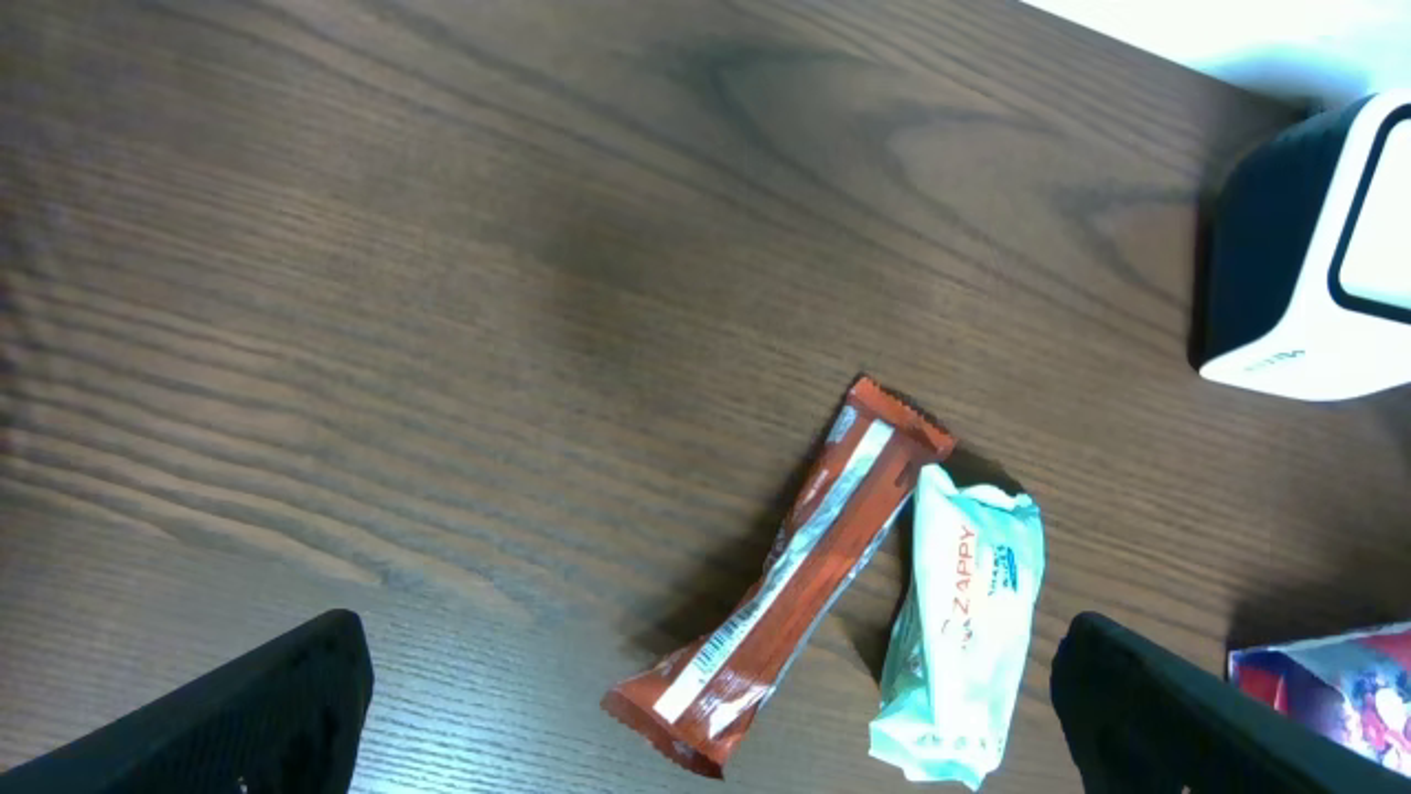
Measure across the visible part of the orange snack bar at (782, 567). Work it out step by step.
Real span: about 17.2 cm
Edge pixels: (656, 746), (900, 400)
Span in the image = sqrt((900 - 656)^2 + (746 - 400)^2) = 423 px
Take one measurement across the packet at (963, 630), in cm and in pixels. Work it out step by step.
Real span: about 5.0 cm
Edge pixels: (898, 618), (1028, 643)
Span in the image = sqrt((1028 - 898)^2 + (643 - 618)^2) = 132 px
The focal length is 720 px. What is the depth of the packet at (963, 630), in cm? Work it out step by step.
Depth = focal length * real span / span in the image = 720 * 5.0 / 132 = 27.3 cm
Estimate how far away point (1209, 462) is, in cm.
35.1
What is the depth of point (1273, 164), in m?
0.33
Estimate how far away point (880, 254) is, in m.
0.33
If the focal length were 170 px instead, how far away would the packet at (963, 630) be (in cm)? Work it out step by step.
Depth = focal length * real span / span in the image = 170 * 5.0 / 132 = 6.4 cm
